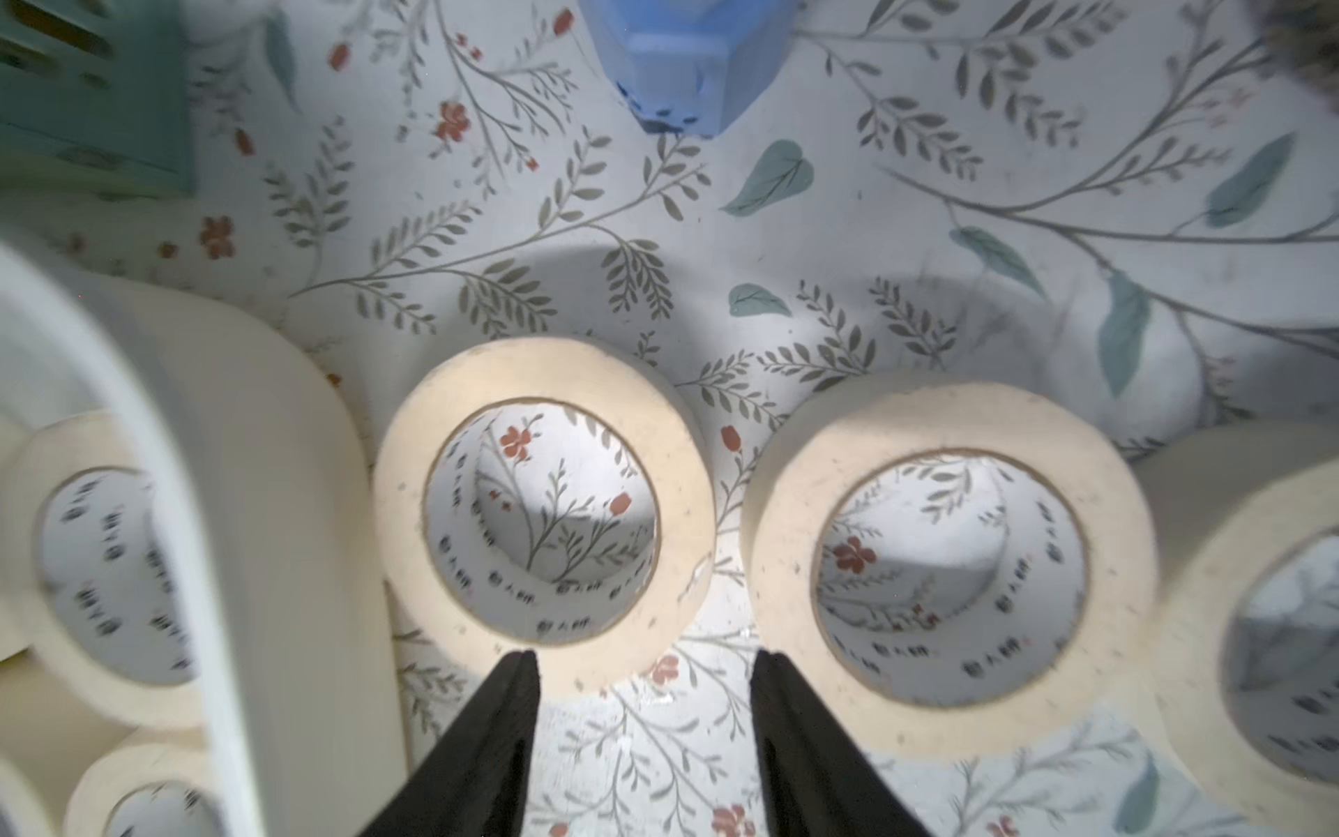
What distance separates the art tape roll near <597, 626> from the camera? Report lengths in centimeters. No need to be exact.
Approximately 16 centimeters.

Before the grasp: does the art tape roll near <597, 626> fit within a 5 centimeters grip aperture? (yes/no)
No

